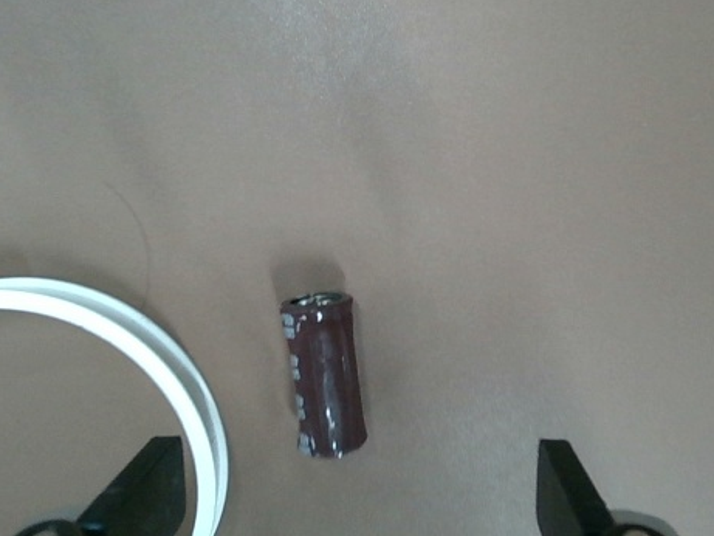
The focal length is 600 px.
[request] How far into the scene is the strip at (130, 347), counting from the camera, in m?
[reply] 0.24 meters
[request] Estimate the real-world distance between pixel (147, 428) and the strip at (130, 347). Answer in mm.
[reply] 50 millimeters
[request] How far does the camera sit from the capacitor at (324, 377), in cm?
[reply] 24 centimeters
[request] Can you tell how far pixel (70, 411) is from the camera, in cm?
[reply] 27 centimeters
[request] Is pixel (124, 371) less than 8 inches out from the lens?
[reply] no
